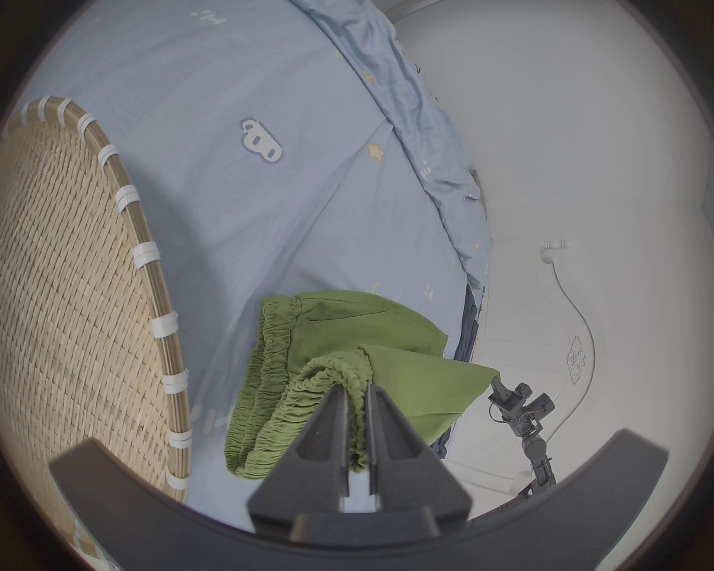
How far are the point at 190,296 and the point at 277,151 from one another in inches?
6.16

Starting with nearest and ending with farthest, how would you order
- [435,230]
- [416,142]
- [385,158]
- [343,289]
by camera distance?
1. [343,289]
2. [385,158]
3. [416,142]
4. [435,230]

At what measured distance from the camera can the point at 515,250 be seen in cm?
101.9

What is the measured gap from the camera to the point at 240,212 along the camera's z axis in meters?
0.142

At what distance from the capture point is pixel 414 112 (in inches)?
12.32

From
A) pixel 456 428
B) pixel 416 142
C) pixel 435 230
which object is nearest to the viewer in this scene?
pixel 416 142

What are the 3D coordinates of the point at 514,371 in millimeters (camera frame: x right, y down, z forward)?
(775, 424, 736)

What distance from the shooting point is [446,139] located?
42.0 cm

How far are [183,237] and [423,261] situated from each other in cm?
39.3

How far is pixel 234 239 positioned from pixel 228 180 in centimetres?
5.2

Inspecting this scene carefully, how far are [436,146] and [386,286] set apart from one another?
36.3 cm

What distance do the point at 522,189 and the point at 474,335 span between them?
4.060 ft

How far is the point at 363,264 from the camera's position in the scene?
257 millimetres

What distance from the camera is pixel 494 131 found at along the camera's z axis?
85.9 centimetres

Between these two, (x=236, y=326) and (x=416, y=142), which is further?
(x=416, y=142)

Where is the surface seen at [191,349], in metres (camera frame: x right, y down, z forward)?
(-0.124, 0.048, 0.114)

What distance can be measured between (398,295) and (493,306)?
3.170 ft

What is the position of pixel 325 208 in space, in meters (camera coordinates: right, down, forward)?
(-0.035, -0.088, 0.209)

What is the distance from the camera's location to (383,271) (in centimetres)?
29.0

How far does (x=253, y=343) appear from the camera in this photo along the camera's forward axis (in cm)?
14.9

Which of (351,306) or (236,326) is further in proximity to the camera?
(351,306)

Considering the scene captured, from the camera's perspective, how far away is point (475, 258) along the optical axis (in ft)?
2.071

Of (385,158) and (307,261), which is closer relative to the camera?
(307,261)
